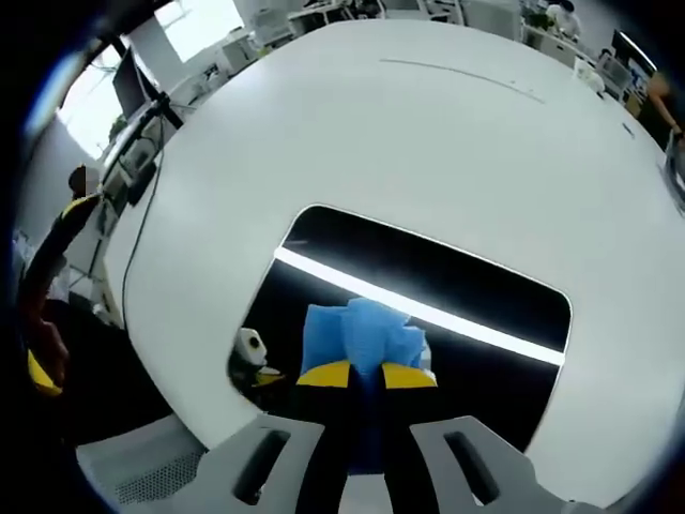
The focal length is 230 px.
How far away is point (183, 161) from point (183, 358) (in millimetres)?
320

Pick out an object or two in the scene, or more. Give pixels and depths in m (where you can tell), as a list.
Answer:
- crumpled blue cleaning cloth (359, 330): 0.112 m
- round white table (428, 129): 0.192 m
- dark rectangular mirror (471, 289)

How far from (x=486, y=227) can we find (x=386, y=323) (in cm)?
10.5

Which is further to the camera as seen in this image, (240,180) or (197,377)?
(240,180)

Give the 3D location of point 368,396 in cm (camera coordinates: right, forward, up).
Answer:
(0.6, 9.3, -6.4)

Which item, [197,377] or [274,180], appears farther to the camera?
[274,180]

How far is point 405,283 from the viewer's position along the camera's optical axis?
0.461ft

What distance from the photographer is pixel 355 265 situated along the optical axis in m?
0.150

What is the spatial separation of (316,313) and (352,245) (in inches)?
2.09

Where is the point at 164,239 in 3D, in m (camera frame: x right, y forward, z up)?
(-0.249, 0.213, 0.029)

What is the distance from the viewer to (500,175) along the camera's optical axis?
6.34 inches

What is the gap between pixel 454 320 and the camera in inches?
4.98

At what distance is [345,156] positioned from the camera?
0.194 metres

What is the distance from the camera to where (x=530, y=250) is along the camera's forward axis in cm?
13.5

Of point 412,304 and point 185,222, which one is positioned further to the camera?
point 185,222

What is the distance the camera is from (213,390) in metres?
0.139

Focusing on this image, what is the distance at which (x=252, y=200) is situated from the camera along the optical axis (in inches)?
7.72

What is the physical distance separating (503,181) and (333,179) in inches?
5.96
